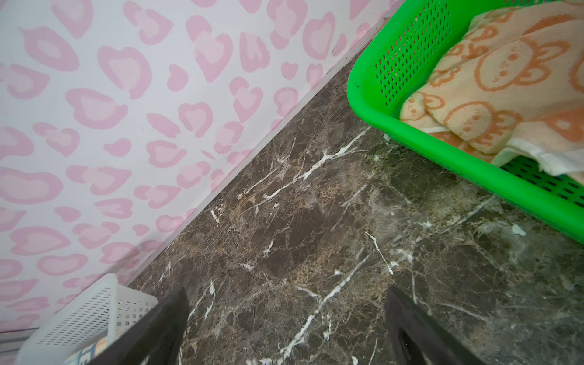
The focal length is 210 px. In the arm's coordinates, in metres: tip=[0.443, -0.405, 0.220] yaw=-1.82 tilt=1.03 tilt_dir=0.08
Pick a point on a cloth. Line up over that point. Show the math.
Cloth: pixel (499, 100)
Going straight down, the gripper lands at: (360, 297)
Gap right in the picture ≈ 0.192 m
Gap up in the picture ≈ 0.184 m
Picture right, in the arm's axes = (cos(yaw), sin(yaw)) = (cos(-1.82), sin(-1.82)) = (-0.247, -0.969)
Picture up, in the arm's axes = (-sin(yaw), cos(yaw)) = (0.969, -0.247)
Move = gap right * picture right + gap up * picture up = 0.192 * (-0.247, -0.969) + 0.184 * (0.969, -0.247) = (0.131, -0.231) m
Goal = tip + move = (0.443, -0.405) + (0.131, -0.231) = (0.574, -0.636) m
Length of the move = sqrt(0.131^2 + (-0.231)^2) = 0.266 m
Lined up before moving (within 0.02 m)? 0.266 >= 0.02, so no
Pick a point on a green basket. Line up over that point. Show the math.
Green basket: pixel (426, 27)
Going straight down, the gripper lands at: (360, 297)
Gap right in the picture ≈ 0.149 m
Gap up in the picture ≈ 0.292 m
Picture right, in the arm's axes = (cos(yaw), sin(yaw)) = (cos(-1.82), sin(-1.82)) = (-0.247, -0.969)
Picture up, in the arm's axes = (-sin(yaw), cos(yaw)) = (0.969, -0.247)
Move = gap right * picture right + gap up * picture up = 0.149 * (-0.247, -0.969) + 0.292 * (0.969, -0.247) = (0.246, -0.217) m
Goal = tip + move = (0.443, -0.405) + (0.246, -0.217) = (0.689, -0.622) m
Length of the move = sqrt(0.246^2 + (-0.217)^2) = 0.328 m
Lined up before moving (within 0.02 m)? 0.328 >= 0.02, so no
